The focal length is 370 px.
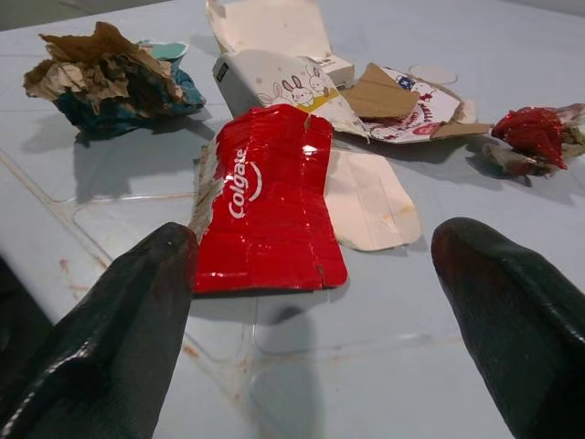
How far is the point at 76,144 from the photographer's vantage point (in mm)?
259

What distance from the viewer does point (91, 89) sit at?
0.726ft

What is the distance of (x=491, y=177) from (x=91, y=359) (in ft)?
0.870

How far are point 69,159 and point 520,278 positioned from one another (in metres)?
0.266

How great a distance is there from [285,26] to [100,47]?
0.714 ft

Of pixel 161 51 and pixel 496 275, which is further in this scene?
pixel 161 51

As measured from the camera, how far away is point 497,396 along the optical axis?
75 millimetres

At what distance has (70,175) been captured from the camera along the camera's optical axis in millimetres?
235

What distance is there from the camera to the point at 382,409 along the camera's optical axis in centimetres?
14.4

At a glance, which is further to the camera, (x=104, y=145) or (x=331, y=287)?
(x=104, y=145)

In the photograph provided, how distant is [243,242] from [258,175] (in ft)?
0.131

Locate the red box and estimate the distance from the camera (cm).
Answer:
(266,209), 18.8 cm

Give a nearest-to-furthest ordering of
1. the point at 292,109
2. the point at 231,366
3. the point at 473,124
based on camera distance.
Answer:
the point at 231,366
the point at 292,109
the point at 473,124

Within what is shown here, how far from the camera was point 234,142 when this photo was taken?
206 millimetres

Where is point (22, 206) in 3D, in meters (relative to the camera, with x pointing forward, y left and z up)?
(0.213, 0.157, 0.006)

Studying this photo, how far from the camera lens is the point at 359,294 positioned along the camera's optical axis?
0.181m

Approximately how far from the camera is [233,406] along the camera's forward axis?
0.142m

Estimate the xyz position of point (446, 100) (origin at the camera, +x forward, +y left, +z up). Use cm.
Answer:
(31.2, -13.0, 9.8)
